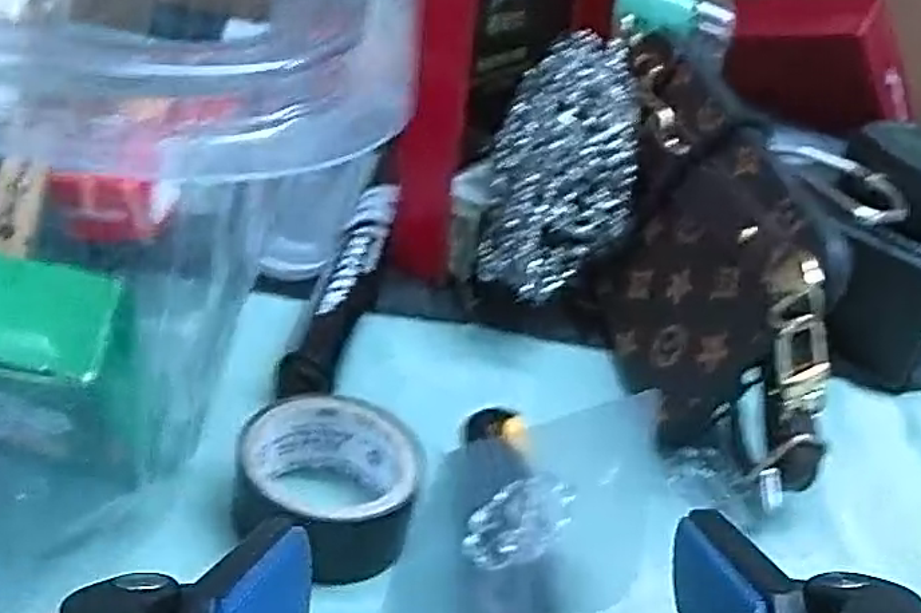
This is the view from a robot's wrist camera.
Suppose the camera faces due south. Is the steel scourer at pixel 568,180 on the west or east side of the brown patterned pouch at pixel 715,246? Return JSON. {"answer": "east"}
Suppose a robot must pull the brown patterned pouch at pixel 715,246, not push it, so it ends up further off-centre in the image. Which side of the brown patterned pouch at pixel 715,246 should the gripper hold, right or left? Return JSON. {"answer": "right"}
